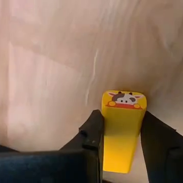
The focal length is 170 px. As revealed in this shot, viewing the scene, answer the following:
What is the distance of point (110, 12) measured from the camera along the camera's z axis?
0.08 meters

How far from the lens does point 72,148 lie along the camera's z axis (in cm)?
6.3

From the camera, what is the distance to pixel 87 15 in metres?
0.08

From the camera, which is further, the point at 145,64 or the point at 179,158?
the point at 145,64

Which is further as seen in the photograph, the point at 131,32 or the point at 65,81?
the point at 65,81

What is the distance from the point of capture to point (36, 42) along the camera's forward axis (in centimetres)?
9.4

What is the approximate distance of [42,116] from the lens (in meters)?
0.13

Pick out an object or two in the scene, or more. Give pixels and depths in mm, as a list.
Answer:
- yellow block (121,129): 94 mm

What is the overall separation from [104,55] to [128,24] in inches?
0.81

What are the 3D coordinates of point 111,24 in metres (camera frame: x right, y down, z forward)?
(0.010, -0.033, 0.079)

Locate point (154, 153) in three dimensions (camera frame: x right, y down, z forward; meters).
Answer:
(0.031, 0.031, 0.079)

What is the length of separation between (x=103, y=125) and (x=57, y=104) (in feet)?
0.14

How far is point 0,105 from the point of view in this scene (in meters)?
0.13

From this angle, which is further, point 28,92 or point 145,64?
point 28,92

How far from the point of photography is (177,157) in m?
0.06

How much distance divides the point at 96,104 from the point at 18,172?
0.08m

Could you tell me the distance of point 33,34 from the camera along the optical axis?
9.1 cm

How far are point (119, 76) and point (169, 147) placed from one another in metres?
0.05
